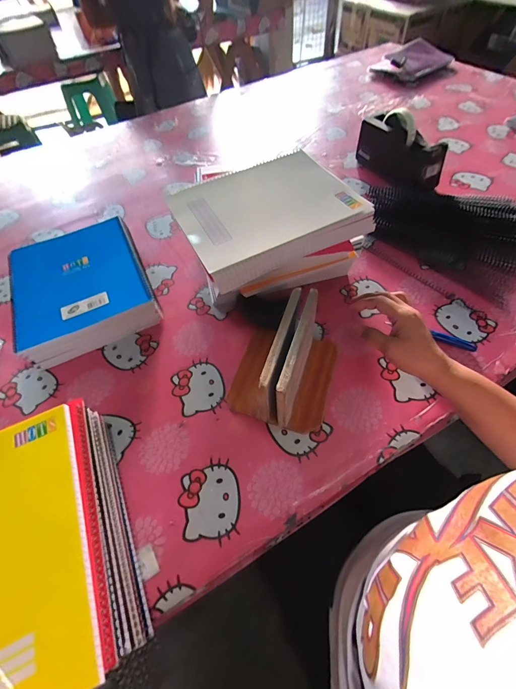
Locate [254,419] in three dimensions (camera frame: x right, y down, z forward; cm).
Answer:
(-0.5, 10.4, 43.3)

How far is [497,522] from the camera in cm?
22.1

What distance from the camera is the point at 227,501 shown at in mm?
381

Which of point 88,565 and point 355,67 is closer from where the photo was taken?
point 88,565

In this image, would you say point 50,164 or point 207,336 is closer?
point 207,336

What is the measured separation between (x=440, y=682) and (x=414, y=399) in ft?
1.048

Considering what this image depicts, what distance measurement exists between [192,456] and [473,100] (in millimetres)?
1281

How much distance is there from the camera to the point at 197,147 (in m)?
0.871

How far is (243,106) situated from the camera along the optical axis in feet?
3.896

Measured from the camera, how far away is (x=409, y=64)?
110.2 centimetres

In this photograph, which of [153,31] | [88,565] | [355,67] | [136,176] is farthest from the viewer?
[153,31]

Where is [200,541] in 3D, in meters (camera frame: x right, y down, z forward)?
(-0.066, 0.225, 0.360)

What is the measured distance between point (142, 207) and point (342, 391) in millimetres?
618

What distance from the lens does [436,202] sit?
64.6 centimetres

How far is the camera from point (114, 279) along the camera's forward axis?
51.7 cm

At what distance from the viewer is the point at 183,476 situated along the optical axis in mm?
399

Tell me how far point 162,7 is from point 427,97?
1.107 meters

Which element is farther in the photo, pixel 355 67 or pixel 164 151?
pixel 355 67

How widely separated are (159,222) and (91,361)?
1.123 feet

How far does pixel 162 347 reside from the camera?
51.3 centimetres

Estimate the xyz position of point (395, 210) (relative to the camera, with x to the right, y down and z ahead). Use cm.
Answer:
(26.9, -26.2, 61.5)

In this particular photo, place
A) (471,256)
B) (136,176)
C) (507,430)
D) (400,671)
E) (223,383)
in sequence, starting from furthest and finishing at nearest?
1. (136,176)
2. (471,256)
3. (223,383)
4. (507,430)
5. (400,671)

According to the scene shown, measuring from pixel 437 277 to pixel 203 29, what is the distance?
5.685 ft
